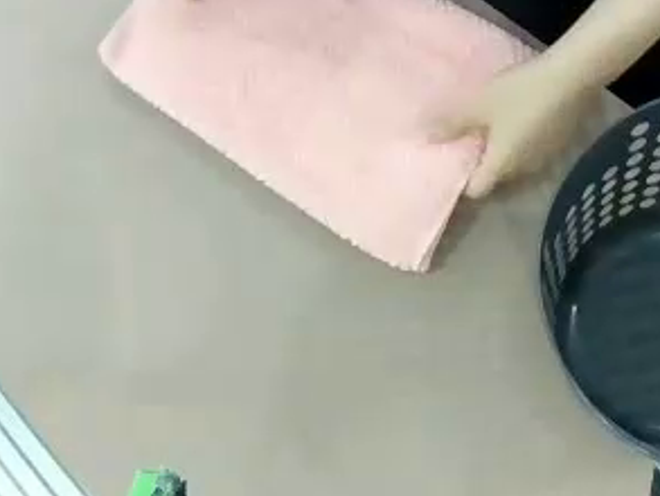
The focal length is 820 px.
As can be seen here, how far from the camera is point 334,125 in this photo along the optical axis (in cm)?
72.7

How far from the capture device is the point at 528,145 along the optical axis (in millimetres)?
637

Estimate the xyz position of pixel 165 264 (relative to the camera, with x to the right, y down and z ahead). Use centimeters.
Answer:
(-15.6, 1.5, 76.1)

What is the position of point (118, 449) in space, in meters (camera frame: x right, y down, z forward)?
(-0.197, 0.184, 0.721)

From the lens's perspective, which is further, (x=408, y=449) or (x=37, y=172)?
(x=37, y=172)

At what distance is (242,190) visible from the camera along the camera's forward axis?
0.77 m

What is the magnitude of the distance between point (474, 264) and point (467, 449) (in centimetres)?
15.9

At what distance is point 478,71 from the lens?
2.333 feet

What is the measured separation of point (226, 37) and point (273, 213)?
182 millimetres

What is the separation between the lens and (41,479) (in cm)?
87.7

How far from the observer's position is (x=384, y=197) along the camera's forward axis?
699 millimetres

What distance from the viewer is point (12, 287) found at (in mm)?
792

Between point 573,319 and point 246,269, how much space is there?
0.29 m

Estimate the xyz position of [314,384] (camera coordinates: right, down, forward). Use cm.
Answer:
(-1.4, 11.8, 70.1)

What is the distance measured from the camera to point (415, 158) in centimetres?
69.5

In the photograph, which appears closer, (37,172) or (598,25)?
(598,25)

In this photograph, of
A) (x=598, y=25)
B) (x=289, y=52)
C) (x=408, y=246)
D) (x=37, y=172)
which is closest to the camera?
(x=598, y=25)

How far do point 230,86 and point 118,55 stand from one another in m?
0.14

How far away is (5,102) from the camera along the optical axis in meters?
0.86

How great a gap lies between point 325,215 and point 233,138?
12.1 cm

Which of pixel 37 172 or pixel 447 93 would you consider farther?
pixel 37 172

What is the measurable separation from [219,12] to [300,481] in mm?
452

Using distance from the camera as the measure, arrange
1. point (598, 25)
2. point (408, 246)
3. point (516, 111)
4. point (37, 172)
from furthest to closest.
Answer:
point (37, 172) → point (408, 246) → point (516, 111) → point (598, 25)
